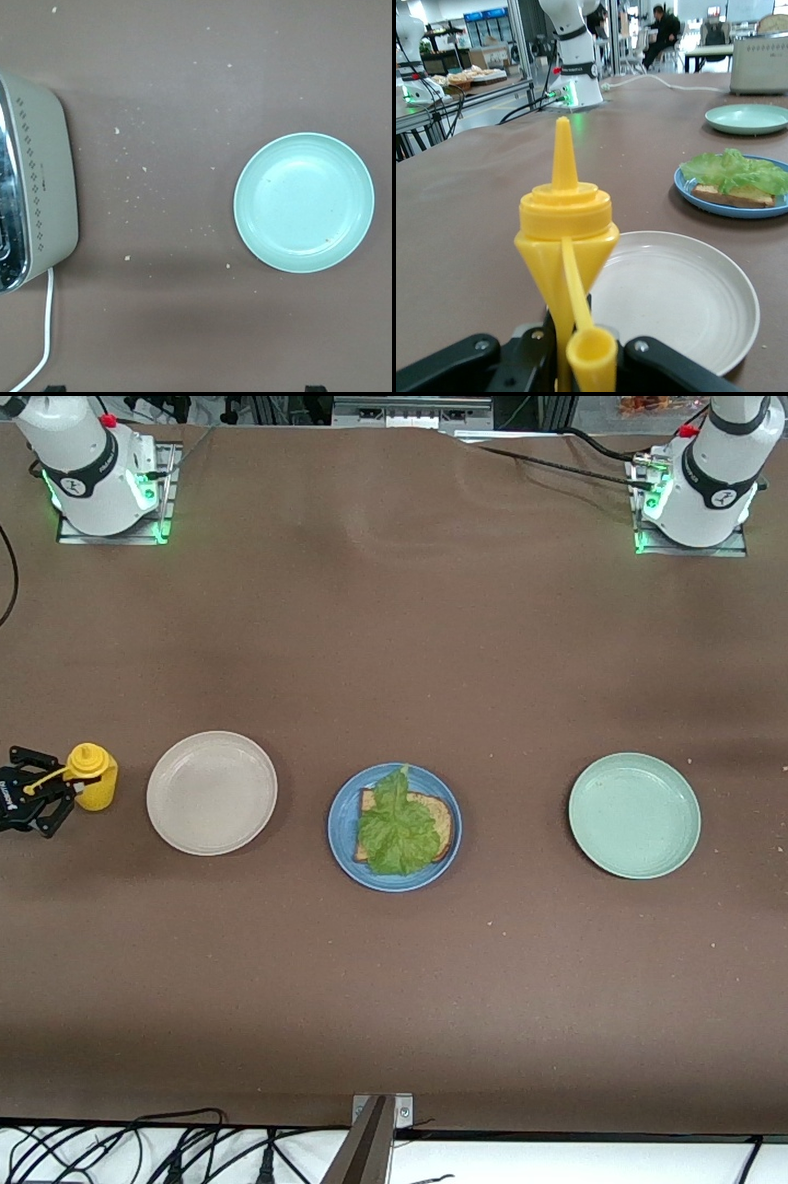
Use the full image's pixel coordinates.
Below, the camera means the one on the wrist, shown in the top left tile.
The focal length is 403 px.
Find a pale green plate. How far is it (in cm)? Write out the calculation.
Pixel: (305, 201)
Edges: (233, 203), (374, 203)
Span in pixels = 374 - 233 = 141 px
Actual span ≈ 19.7 cm
Distance = focal length · actual span / span in pixels = 403 · 19.7 / 141 = 56.3 cm
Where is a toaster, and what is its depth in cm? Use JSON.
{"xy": [33, 186], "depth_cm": 43.4}
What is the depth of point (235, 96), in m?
0.560
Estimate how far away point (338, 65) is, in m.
0.552
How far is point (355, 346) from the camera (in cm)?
63.0
